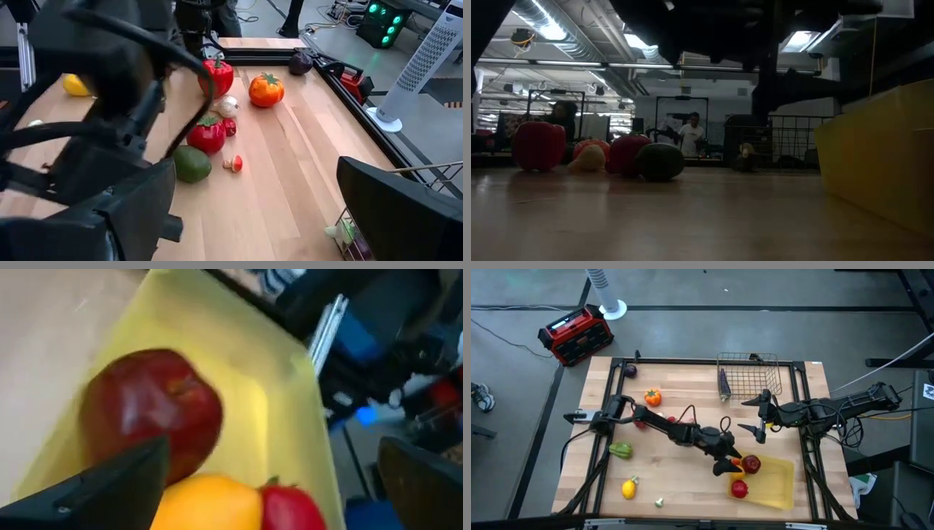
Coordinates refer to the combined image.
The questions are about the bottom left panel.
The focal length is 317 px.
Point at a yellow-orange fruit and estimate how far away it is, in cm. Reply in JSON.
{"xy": [210, 519], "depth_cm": 15.0}
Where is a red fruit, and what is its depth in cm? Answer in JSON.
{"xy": [292, 524], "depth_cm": 17.9}
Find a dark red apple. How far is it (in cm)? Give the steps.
Location: (152, 411)
Endpoints: (81, 401), (221, 427)
Apparent size = √((221 - 81)² + (427 - 401)²) = 142 px
Actual size ≈ 7.3 cm
Depth = focal length · actual size / apparent size = 317 · 7.3 / 142 = 16.3 cm
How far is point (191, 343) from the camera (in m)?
0.321
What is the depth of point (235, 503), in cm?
16.1
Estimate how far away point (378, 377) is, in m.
0.580
